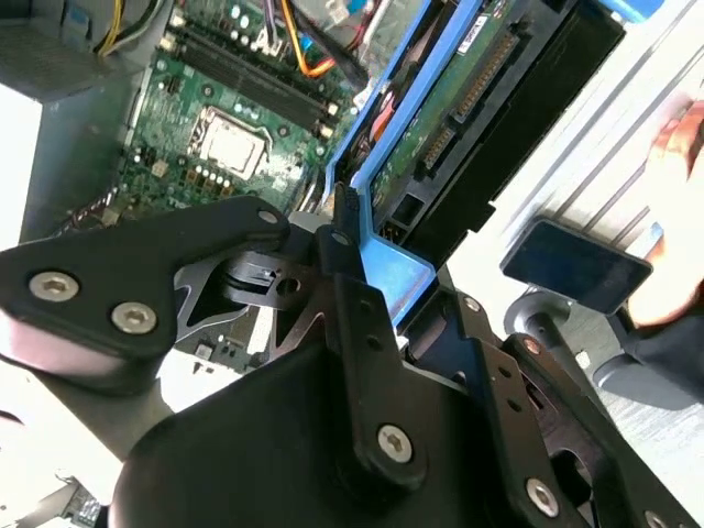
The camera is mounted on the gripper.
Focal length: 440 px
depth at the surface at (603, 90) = 40.3cm.
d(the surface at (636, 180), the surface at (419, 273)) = 42.6cm.
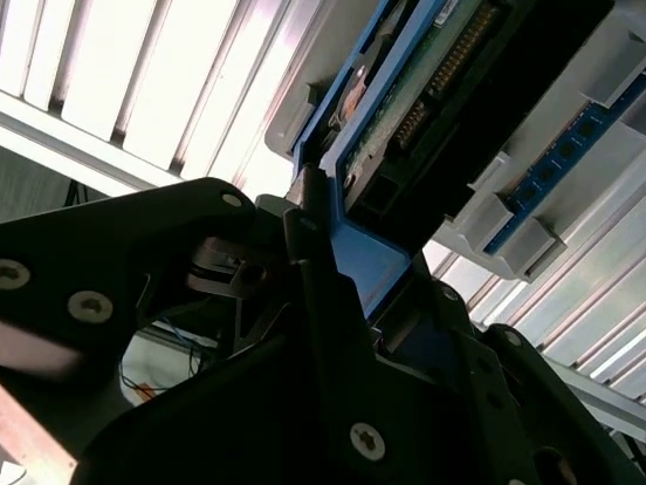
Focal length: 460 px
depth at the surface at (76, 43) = 26.5cm.
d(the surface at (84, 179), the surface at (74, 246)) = 26.3cm.
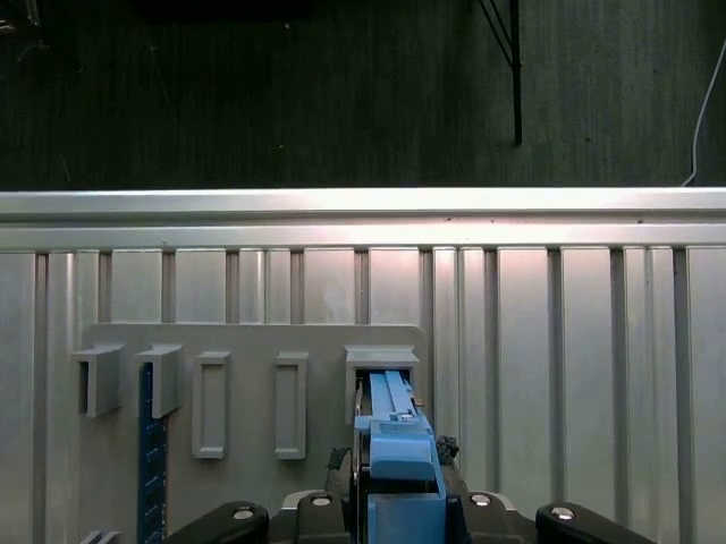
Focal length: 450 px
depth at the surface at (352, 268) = 27.5cm.
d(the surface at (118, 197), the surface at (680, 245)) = 35.0cm.
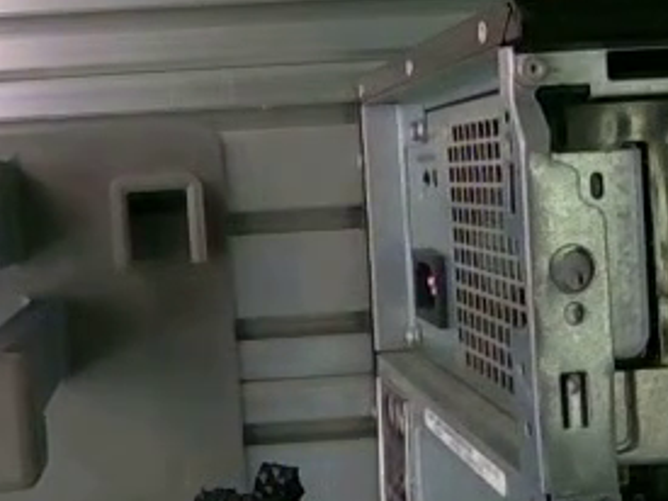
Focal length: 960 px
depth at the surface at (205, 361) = 36.2cm.
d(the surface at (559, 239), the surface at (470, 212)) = 8.7cm.
